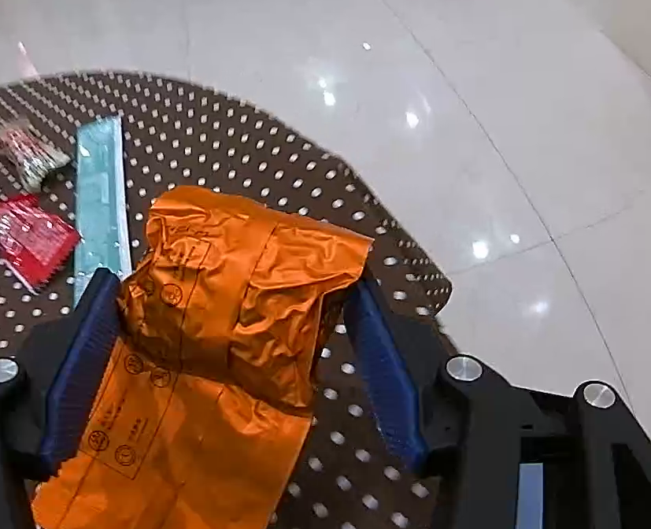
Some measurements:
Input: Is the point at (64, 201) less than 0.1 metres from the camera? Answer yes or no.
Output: No.
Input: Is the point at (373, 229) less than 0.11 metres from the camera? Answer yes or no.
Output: No.
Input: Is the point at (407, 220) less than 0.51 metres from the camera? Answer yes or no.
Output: No.
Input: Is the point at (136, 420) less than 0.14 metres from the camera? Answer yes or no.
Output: Yes.
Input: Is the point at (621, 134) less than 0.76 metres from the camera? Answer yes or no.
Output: No.
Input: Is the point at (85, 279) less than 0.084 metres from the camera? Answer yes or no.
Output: No.
